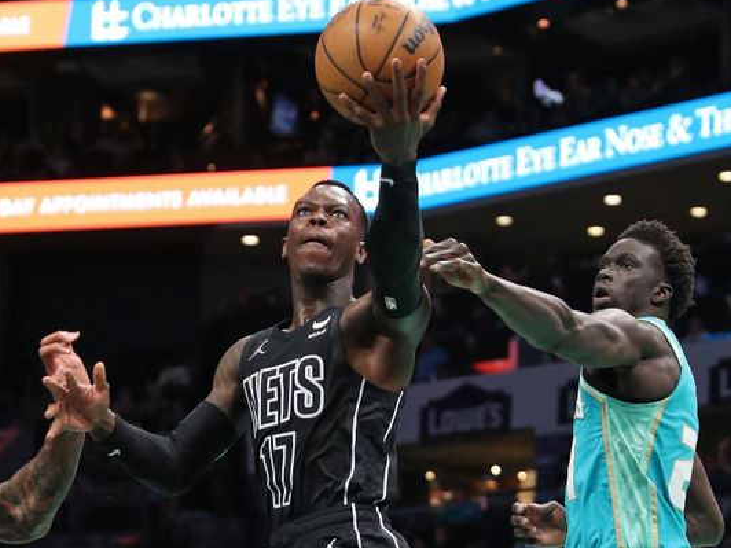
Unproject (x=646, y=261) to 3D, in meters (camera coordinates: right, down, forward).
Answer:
(1.03, -0.05, 6.39)

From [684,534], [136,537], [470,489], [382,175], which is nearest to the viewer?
[382,175]

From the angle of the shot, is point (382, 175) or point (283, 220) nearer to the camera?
point (382, 175)

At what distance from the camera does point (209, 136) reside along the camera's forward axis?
32131 mm

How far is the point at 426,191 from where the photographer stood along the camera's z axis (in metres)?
28.6

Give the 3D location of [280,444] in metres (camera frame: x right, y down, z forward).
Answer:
(-0.27, 0.54, 5.46)

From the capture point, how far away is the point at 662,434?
6100mm

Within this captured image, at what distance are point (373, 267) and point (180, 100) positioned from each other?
30.6m

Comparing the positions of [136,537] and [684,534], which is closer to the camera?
[684,534]

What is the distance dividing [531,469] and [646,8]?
821 cm

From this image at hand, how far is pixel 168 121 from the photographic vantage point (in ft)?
116

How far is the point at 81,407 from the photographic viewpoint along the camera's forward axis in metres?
5.73

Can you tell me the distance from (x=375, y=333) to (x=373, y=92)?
813 millimetres

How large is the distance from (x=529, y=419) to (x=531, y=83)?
28.6 feet

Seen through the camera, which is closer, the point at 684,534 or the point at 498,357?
the point at 684,534

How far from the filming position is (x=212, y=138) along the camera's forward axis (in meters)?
31.7

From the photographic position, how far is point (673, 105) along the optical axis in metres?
26.0

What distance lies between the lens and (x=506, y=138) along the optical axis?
1099 inches

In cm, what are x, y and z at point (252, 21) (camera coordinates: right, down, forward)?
(-197, -440, 2996)

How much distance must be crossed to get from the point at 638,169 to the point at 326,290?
849 inches

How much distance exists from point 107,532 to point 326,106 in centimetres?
1098

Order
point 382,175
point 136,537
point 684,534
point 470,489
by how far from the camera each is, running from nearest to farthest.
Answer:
1. point 382,175
2. point 684,534
3. point 136,537
4. point 470,489

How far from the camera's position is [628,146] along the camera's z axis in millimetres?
26277
